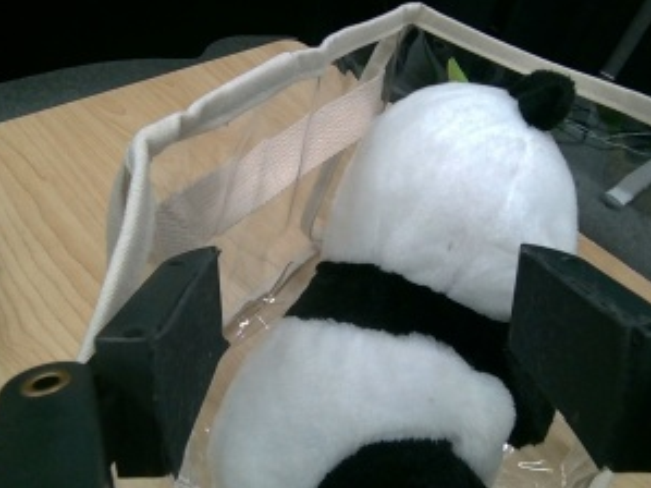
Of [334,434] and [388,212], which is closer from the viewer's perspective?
[334,434]

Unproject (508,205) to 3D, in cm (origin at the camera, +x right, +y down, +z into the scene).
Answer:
(6.3, -1.3, 16.2)

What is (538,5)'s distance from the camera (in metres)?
1.496

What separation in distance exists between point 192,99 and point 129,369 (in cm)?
45.2

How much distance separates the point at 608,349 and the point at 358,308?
106 millimetres

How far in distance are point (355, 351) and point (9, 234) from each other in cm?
30.1

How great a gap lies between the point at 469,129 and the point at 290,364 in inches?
4.23

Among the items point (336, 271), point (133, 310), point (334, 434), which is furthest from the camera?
point (336, 271)

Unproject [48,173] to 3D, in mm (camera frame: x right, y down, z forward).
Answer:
(-223, -57, 381)

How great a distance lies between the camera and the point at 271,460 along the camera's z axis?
0.506 feet

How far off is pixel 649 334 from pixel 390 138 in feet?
0.458

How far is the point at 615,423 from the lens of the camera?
0.228 feet

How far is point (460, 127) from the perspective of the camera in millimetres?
176

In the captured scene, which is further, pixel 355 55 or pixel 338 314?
pixel 355 55

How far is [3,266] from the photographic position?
32.1 centimetres

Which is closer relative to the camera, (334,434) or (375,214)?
(334,434)

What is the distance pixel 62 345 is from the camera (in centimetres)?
29.2

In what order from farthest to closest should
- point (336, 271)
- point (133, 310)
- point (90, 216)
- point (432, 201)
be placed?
point (90, 216)
point (336, 271)
point (432, 201)
point (133, 310)

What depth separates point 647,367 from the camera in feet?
0.216

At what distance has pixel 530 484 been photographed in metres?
0.276

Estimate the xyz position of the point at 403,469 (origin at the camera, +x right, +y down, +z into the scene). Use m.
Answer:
(0.023, 0.065, 0.136)

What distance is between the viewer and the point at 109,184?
0.384 metres
